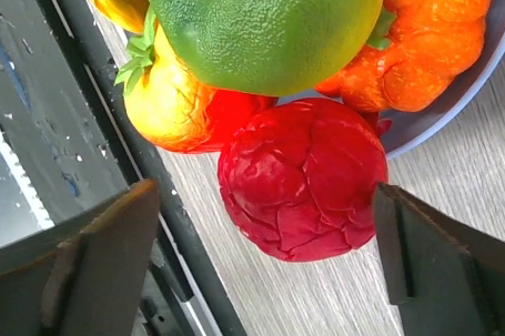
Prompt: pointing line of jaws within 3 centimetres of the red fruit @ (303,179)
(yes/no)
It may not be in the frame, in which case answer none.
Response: yes

